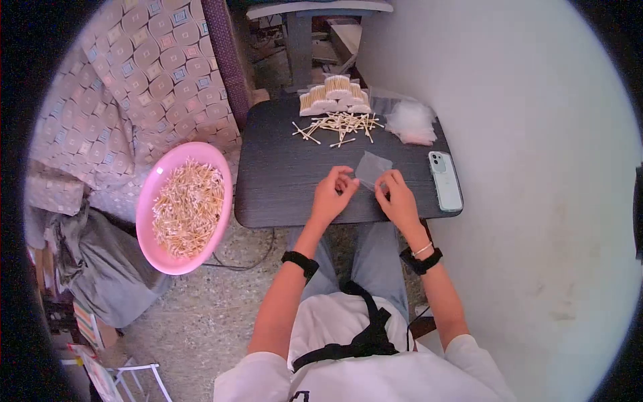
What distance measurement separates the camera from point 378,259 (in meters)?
0.589

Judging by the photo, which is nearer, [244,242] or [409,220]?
[409,220]

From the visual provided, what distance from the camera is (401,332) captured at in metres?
0.396

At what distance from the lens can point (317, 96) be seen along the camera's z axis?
18.35 inches

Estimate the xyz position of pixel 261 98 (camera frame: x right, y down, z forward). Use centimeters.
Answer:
(-25.1, -37.7, 57.2)

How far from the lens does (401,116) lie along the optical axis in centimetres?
52.6

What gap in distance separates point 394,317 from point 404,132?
0.476m

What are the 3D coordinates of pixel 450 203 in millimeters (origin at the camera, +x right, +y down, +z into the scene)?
(288, -24, 466)

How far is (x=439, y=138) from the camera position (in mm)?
515

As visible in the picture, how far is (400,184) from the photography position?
0.404 m

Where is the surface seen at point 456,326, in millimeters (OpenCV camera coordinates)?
(235, 224, 308)

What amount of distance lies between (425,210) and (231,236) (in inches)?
33.62

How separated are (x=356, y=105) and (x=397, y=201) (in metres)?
0.294

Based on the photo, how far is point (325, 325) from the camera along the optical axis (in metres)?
0.391

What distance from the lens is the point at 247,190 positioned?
18.42 inches

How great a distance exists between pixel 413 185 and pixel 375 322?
32.7cm

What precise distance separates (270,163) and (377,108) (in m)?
0.339

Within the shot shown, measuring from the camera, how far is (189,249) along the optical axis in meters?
0.412

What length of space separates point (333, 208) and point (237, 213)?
23.3 centimetres
